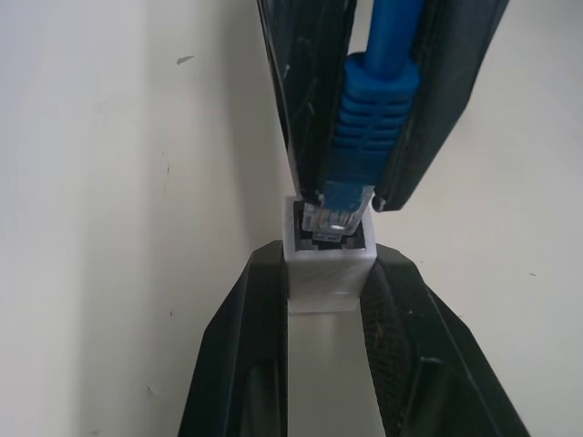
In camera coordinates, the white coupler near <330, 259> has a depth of 7.9 cm.
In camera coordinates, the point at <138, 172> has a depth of 12.2 cm.
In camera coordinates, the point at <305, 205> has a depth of 7.3 cm.
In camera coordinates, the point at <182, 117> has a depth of 13.3 cm.
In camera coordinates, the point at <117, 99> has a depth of 13.6 cm.
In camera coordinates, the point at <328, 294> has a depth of 9.3 cm.
